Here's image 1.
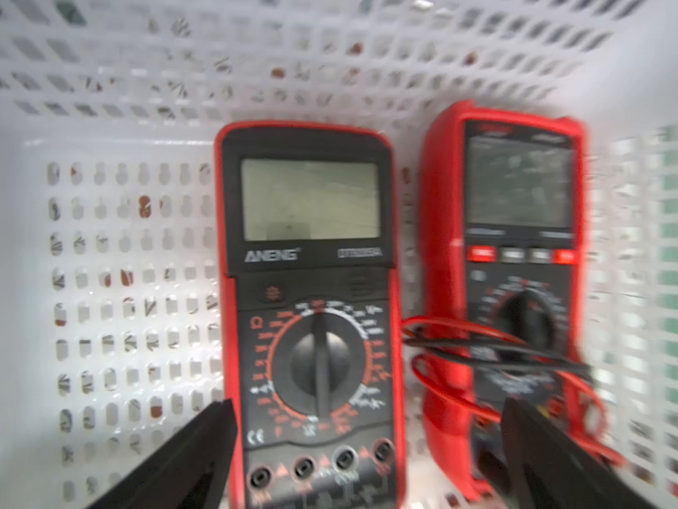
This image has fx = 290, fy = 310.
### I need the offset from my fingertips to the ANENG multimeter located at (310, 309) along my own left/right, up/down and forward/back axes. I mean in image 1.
0.025 m to the left, then 0.008 m up, then 0.044 m forward.

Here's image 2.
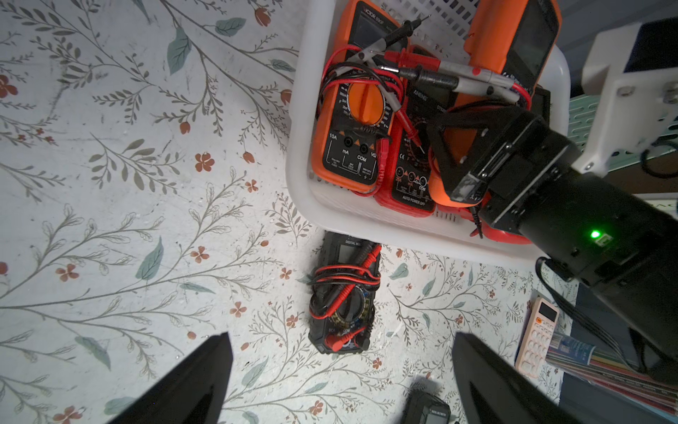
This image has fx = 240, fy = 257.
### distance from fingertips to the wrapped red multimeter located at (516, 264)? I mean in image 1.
0.093 m.

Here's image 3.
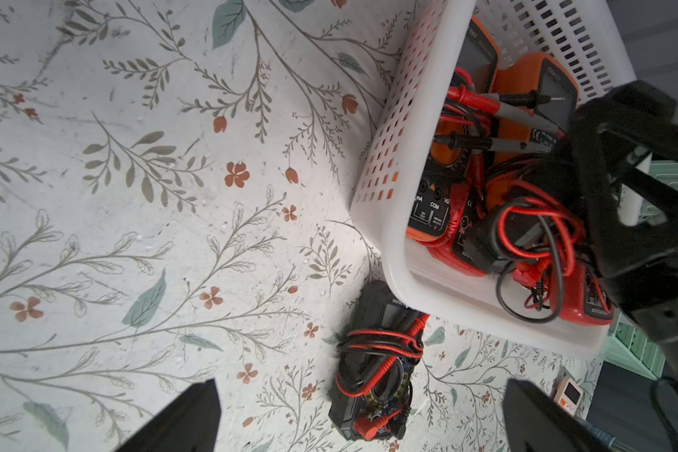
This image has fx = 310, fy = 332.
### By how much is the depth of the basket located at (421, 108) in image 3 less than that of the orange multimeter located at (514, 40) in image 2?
0.045 m.

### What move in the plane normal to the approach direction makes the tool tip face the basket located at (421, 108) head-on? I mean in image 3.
0.033 m to the right, then 0.067 m up.

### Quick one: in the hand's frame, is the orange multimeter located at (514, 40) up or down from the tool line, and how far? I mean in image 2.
0.119 m up.

